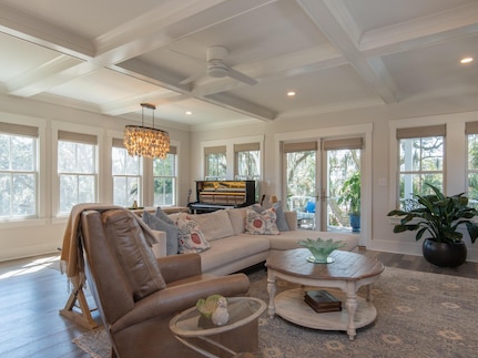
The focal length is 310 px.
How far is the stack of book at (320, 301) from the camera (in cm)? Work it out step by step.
Edges: (304, 302), (341, 301)
Actual size ≈ 31.4 cm
Size in pixels = sqrt((341 - 304)^2 + (302 - 301)^2) = 37 px
Distance = focal length * actual size / size in pixels = 310 * 31.4 / 37 = 263.1 cm
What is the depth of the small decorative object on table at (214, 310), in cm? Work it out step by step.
Edges: (196, 309), (228, 309)
Actual size ≈ 15.1 cm
Size in pixels = 228 - 196 = 32 px
Distance = focal length * actual size / size in pixels = 310 * 15.1 / 32 = 146.3 cm
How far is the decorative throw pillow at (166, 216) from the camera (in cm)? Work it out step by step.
Edges: (155, 209), (176, 226)
Actual size ≈ 28.3 cm
Size in pixels = sqrt((176 - 155)^2 + (226 - 209)^2) = 27 px
Distance = focal length * actual size / size in pixels = 310 * 28.3 / 27 = 324.9 cm
